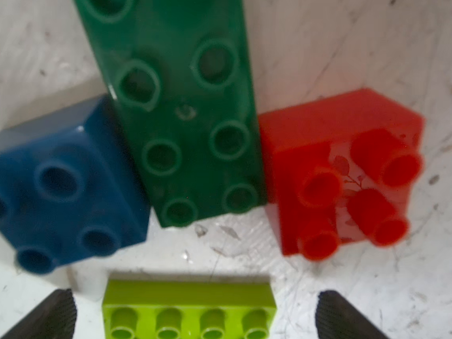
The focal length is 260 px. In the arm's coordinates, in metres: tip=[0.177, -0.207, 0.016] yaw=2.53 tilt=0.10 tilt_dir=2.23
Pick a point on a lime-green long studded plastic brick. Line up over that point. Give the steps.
Lime-green long studded plastic brick: at (166, 320)
Where the gripper would land: (195, 303)
Error right in the image ≈ -0.010 m
Error up in the image ≈ -0.001 m
Image right, in the arm's axes = (cos(yaw), sin(yaw)) = (cos(2.53), sin(2.53)) = (-0.819, 0.574)
Image up, in the arm's axes = (-sin(yaw), cos(yaw)) = (-0.574, -0.819)
Move = error right × image right + error up × image up = -0.010 × (-0.819, 0.574) + (-0.001) × (-0.574, -0.819) = (0.009, -0.005) m
New position = tip + move = (0.177, -0.207) + (0.009, -0.005) = (0.186, -0.212) m
Length of the move = √(0.009² + (-0.005)²) = 0.010 m
Lined up before moving (within 0.02 m)? 0.010 < 0.02, so yes
